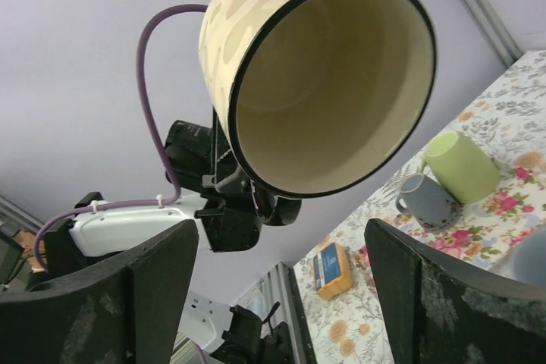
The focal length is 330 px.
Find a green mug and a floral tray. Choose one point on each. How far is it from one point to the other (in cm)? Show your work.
Green mug: pixel (463, 168), depth ≈ 49.4 cm
Floral tray: pixel (500, 219), depth ≈ 46.3 cm
Gap in the image plane ≈ 8.2 cm
Depth gap = 49.4 - 46.3 = 3.1 cm
Straight-line distance = sqrt(gap in the image plane^2 + depth gap^2) = sqrt(8.2^2 + 3.1^2) = 8.8 cm
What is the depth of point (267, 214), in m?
0.176
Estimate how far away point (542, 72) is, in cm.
61.1
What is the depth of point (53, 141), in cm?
70.8
